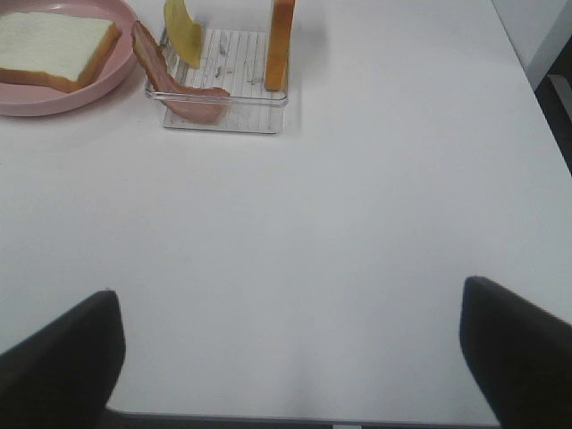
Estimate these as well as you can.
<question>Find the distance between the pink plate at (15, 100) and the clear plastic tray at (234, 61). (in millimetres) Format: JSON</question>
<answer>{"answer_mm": 229}</answer>
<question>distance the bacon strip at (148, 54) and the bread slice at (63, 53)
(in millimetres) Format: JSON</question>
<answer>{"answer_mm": 117}</answer>
